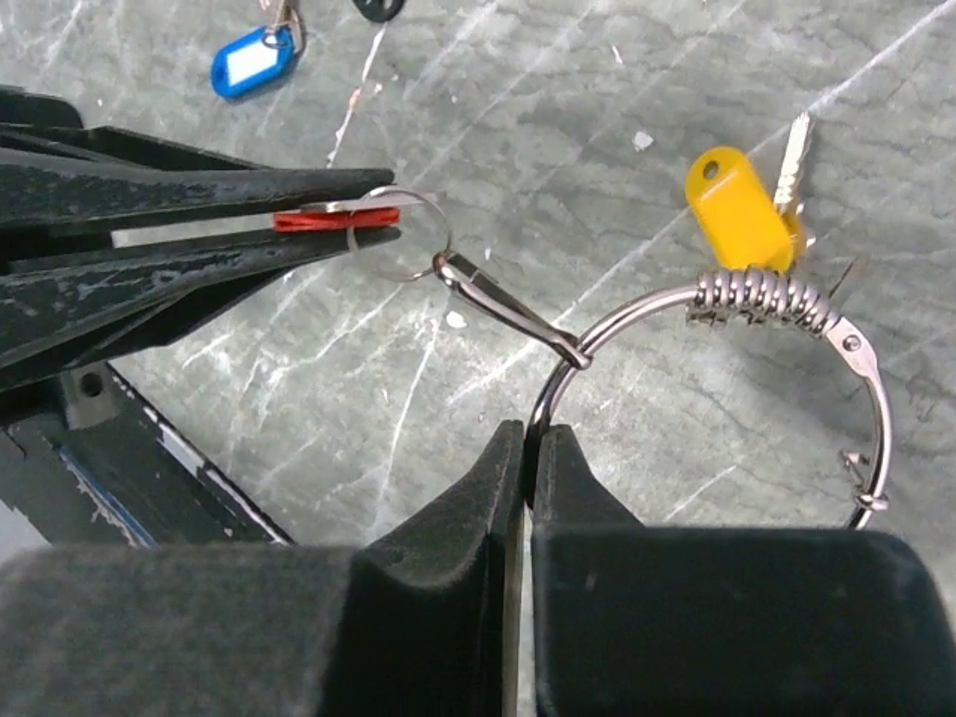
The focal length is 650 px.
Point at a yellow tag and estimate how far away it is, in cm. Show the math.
Position in the image: (732, 205)
Edge pixels: (707, 235), (770, 197)
Apparent span = √((770 - 707)² + (235 - 197)²) = 74 px
Physical span ≈ 2.0 cm
Distance from the camera = focal length · physical span / apparent span = 650 · 2.0 / 74 = 17.6 cm
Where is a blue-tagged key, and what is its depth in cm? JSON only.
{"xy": [257, 59], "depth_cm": 26.9}
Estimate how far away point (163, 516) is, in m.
0.33
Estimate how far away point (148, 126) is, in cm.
30.8
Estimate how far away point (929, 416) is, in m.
0.19
